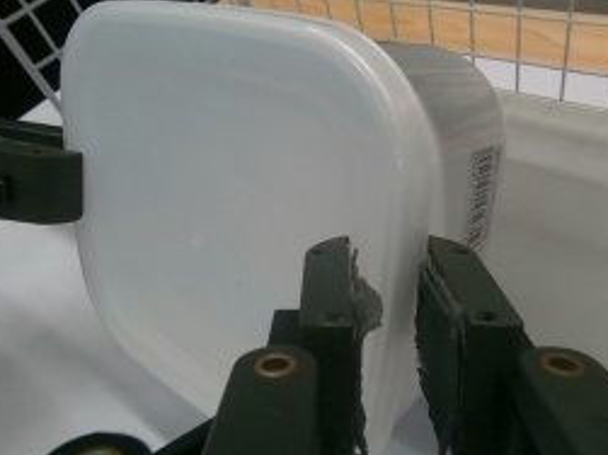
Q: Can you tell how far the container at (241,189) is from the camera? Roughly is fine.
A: 0.15 m
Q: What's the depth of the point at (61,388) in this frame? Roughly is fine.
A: 0.26 m
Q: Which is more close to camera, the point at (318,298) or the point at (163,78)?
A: The point at (318,298)
